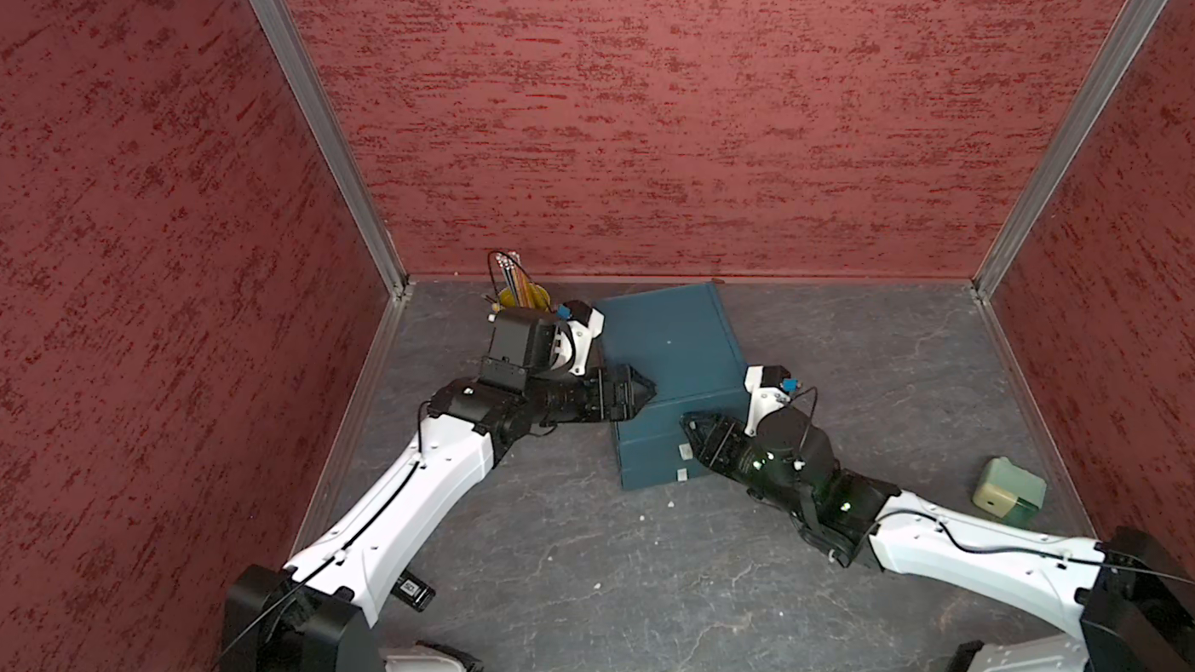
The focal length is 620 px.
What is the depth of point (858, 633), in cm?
82.5
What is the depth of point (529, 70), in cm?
93.1
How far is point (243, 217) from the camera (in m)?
0.819
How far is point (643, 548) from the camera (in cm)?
89.2
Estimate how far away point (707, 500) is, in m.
0.938
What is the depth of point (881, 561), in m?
0.587
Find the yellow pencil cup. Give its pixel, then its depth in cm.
(532, 296), 106.7 cm
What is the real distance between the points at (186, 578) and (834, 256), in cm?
112.7
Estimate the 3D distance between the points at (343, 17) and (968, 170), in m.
1.018
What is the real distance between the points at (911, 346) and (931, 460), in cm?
23.6
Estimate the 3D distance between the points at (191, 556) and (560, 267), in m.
0.747
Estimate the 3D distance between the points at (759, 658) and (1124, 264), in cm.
77.2
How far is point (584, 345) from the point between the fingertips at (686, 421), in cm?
17.4
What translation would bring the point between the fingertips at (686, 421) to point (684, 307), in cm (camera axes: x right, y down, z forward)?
0.0, -15.4, 9.1
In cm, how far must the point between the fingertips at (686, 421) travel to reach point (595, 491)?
23.4
